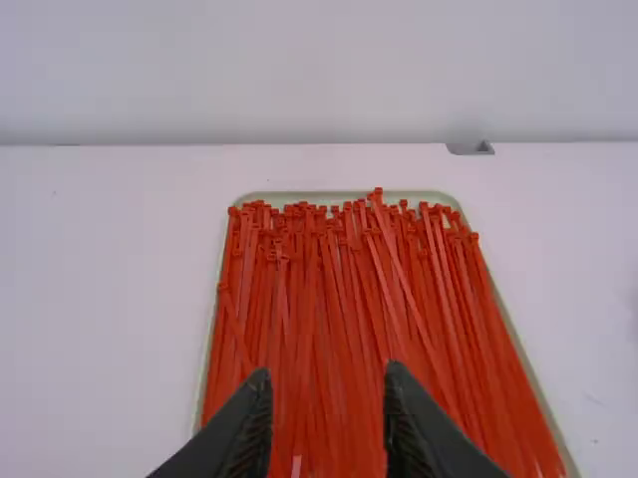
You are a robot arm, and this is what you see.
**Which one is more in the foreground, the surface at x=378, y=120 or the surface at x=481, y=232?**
surface at x=481, y=232

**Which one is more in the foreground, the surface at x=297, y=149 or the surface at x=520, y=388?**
surface at x=520, y=388

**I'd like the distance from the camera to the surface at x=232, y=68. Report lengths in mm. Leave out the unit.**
497

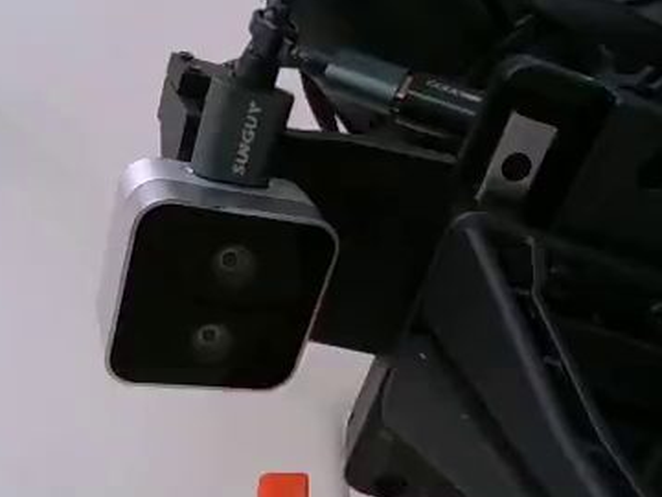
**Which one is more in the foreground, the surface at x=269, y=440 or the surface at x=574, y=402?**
surface at x=574, y=402

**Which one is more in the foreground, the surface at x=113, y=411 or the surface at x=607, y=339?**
surface at x=607, y=339

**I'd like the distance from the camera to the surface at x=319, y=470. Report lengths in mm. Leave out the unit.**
931

